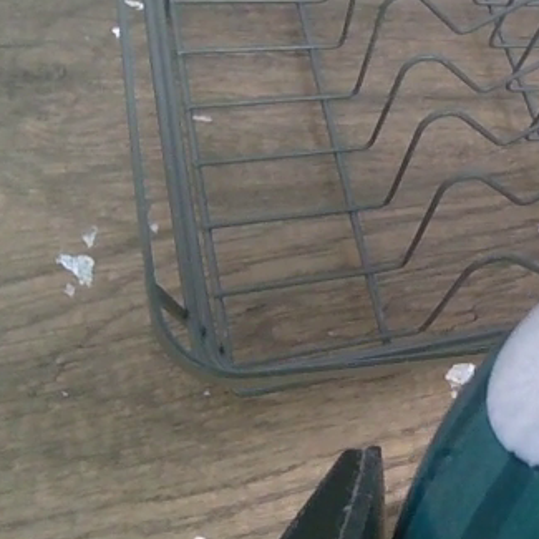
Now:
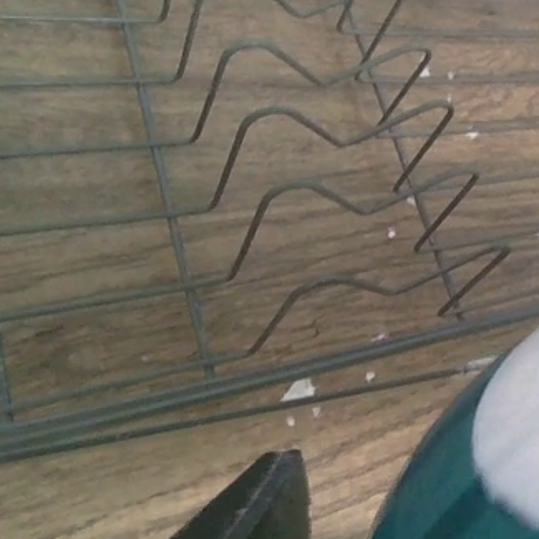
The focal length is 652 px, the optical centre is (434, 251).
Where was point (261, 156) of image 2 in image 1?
[424, 160]
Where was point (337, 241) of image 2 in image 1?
[492, 235]
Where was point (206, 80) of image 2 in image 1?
[378, 94]
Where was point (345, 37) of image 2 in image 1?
[496, 51]
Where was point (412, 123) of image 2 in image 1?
out of view
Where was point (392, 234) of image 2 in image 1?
out of view
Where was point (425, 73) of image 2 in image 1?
out of view
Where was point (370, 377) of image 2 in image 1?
hidden
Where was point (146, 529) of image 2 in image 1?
hidden
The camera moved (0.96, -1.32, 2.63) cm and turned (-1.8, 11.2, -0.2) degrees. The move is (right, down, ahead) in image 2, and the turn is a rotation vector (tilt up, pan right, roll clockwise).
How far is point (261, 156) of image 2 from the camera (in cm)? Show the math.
In image 1: (424, 160)
Lens distortion: small
Without the rotation = (424, 160) rotated by (1.8, -11.2, 0.2) degrees = (294, 136)
Parallax in x = 294 - 261 = 33 px
Pixels from centre = 294 - 434 = -140 px
Depth = (focal length * move right - pixels from centre * move ahead) / parallax = (652 * 0.96 - (-140) * 2.63) / 33 = (625.92 - (-368.2)) / 33 = 994.12 / 33 = 30.1 cm
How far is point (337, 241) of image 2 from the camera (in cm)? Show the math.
In image 1: (492, 235)
Lens distortion: small
Without the rotation = (492, 235) rotated by (1.8, -11.2, 0.2) degrees = (364, 214)
Parallax in x = 364 - 337 = 27 px
Pixels from centre = 364 - 434 = -70 px
Depth = (focal length * move right - pixels from centre * move ahead) / parallax = (652 * 0.96 - (-70) * 2.63) / 27 = (625.92 - (-184.1)) / 27 = 810.02 / 27 = 30.0 cm
